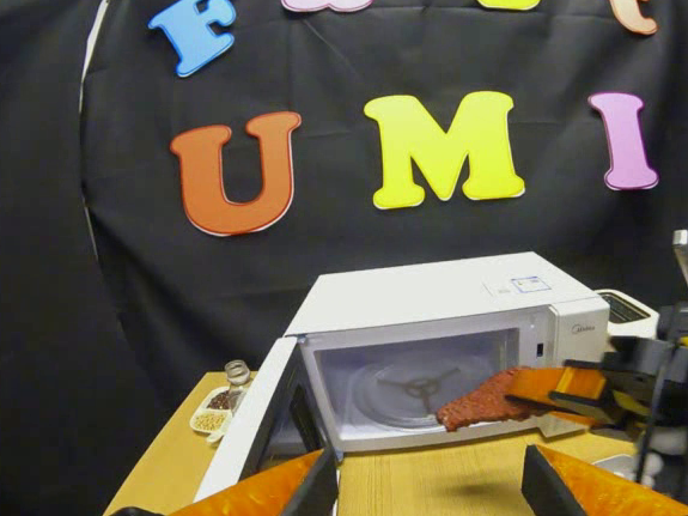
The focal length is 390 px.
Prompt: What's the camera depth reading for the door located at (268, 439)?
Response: 28.1 centimeters or so.

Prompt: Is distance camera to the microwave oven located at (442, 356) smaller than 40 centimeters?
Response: no

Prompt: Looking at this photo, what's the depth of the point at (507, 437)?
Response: 46.1 centimeters.

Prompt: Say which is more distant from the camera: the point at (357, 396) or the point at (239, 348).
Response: The point at (239, 348) is the farther one.

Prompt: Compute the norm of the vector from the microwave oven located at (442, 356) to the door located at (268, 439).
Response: Roughly 42.4 centimeters in a straight line.

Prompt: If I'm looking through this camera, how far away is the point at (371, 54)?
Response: I'd estimate 76.4 centimeters.

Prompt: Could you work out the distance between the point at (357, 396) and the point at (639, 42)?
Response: The distance is about 119.9 centimeters.

